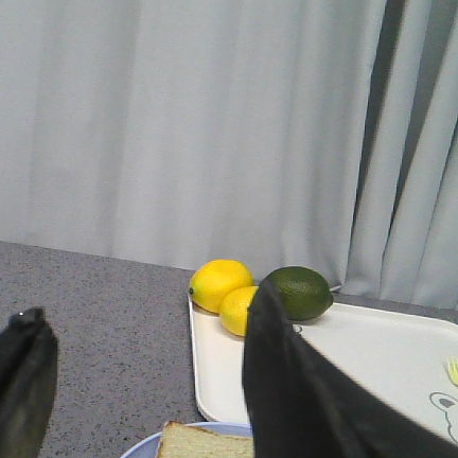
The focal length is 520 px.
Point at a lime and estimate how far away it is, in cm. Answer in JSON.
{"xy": [303, 287], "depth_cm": 64.2}
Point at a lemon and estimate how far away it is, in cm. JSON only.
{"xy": [218, 277], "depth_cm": 63.4}
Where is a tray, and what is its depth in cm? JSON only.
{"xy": [395, 353], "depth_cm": 63.7}
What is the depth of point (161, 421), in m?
0.461
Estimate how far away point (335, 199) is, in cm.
71.1
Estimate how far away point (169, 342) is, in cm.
57.7
